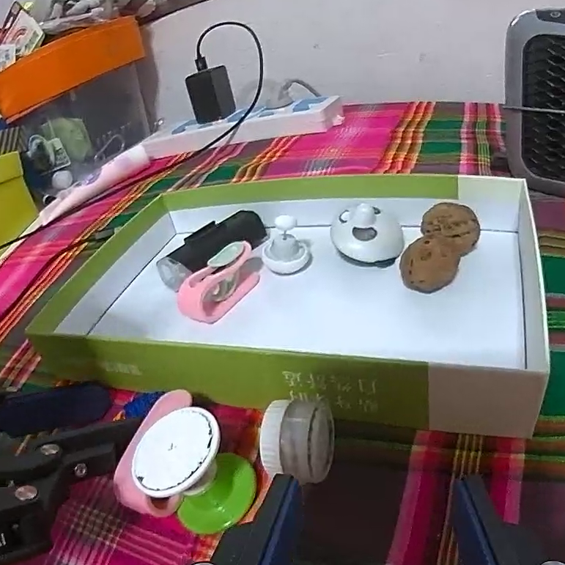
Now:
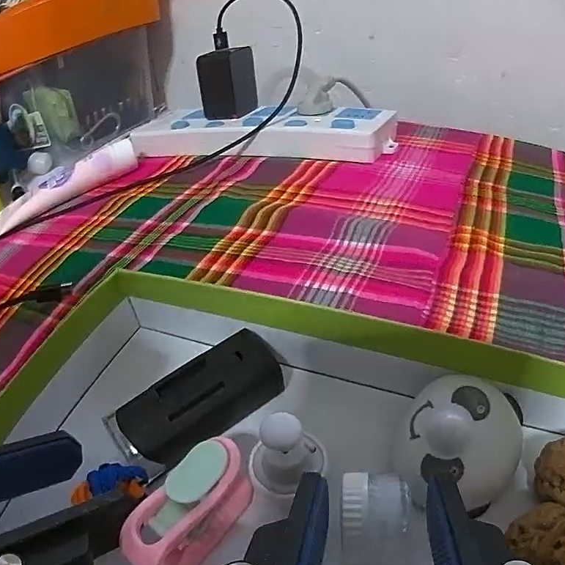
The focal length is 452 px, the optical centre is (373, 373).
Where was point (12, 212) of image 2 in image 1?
[54, 208]
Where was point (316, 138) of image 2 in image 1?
[282, 121]
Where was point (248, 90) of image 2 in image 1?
[227, 99]
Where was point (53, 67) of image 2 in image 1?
[67, 101]
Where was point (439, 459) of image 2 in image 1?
[361, 229]
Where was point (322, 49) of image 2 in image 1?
[279, 63]
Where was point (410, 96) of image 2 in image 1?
[356, 89]
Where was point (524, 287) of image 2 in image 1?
[428, 173]
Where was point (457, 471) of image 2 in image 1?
[372, 234]
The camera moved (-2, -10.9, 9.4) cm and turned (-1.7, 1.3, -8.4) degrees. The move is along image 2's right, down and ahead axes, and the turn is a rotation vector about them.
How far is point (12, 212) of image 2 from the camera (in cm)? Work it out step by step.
In image 1: (54, 208)
Lens distortion: too large to triangulate
Depth by eye: about 28.0 cm
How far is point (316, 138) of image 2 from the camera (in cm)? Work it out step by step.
In image 1: (282, 121)
Lens distortion: too large to triangulate
Depth by eye: about 31.5 cm
